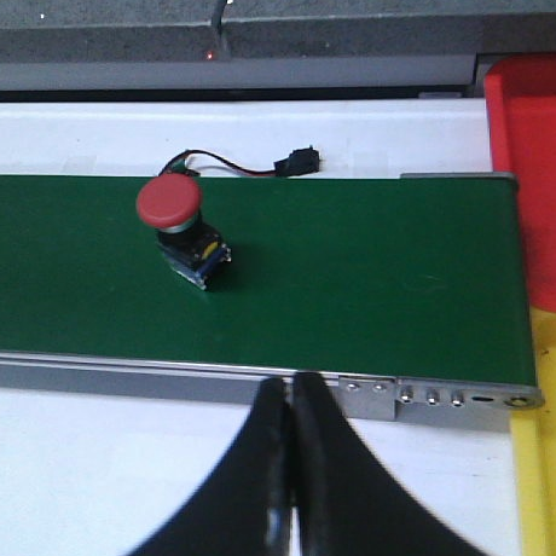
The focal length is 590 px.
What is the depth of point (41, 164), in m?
0.574
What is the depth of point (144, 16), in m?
0.522
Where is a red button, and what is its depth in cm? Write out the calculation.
Location: (171, 200)
Endpoints: (137, 200), (200, 200)
Size in pixels = 200 − 137 = 63 px
Actual size ≈ 3.7 cm
Depth = focal length × actual size ÷ size in pixels = 590 × 3.7 ÷ 63 = 34.7 cm
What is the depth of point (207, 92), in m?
0.593
